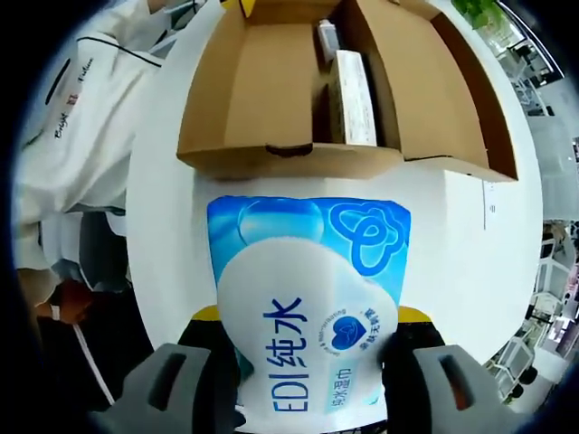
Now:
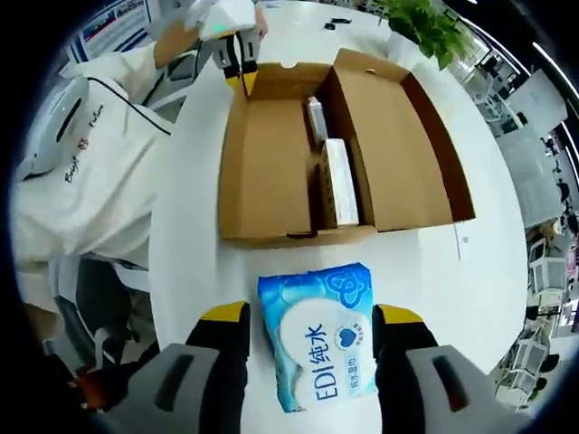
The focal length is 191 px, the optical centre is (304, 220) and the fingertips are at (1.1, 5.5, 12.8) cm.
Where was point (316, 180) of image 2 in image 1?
[324, 102]
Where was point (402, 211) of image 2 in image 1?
[436, 142]
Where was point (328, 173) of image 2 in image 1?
[338, 85]
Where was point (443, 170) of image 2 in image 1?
[481, 116]
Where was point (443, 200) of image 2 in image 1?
[481, 148]
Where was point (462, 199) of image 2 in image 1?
[504, 153]
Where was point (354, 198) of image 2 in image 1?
[371, 116]
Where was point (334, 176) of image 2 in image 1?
[345, 88]
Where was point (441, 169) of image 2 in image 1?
[478, 115]
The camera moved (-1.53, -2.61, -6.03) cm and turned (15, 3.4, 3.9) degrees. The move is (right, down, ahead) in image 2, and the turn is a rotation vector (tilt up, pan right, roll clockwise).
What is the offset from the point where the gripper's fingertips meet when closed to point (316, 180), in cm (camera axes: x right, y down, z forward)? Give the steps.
Same point in image 1: (324, 102)
Lens distortion: too large to triangulate
Depth ≈ 28.5 cm
Right of the camera = (x − centre x) × depth ÷ focal length = (316 − 304) × 28.5 ÷ 191 = 1.8 cm
Down from the camera = (y − centre y) × depth ÷ focal length = (180 − 220) × 28.5 ÷ 191 = -6.0 cm
Offset = (right, down, depth) − fingertips = (1.8, -6.0, 28.5) − (1.1, 5.5, 12.8) = (0.7, -11.5, 15.7) cm
Would closing now pinch that exact spot? no
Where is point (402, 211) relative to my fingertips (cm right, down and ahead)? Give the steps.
Same point in image 1: (436, 142)
Lens distortion: too large to triangulate
Depth ≈ 19.8 cm
Right of the camera ≈ 11.1 cm
Down from the camera ≈ -1.1 cm
Offset = (right, down, depth) − fingertips = (11.1, -1.1, 19.8) − (1.1, 5.5, 12.8) = (10.0, -6.6, 7.0) cm
Would closing now pinch that exact spot? no
